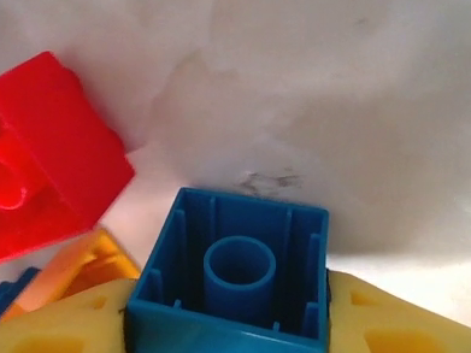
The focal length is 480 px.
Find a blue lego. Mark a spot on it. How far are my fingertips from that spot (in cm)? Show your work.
Where the fingertips would meet: pixel (226, 303), depth ≈ 9.3 cm
Blue lego: pixel (227, 309), depth ≈ 8.4 cm
Forward = object depth − fingertip depth = 8.4 − 9.3 = -0.9 cm
Right of the fingertips ≈ 0.0 cm
Down from the fingertips ≈ -0.3 cm
Straight-line distance = √(forward² + right² + down²) = √((-0.9)² + 0.0² + (-0.3)²) = 0.9 cm
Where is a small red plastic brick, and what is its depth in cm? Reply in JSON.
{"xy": [18, 170], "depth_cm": 8.7}
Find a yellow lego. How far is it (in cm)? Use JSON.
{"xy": [93, 260], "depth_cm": 11.4}
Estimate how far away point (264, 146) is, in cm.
9.4
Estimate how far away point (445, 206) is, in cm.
8.9
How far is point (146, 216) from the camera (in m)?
0.113
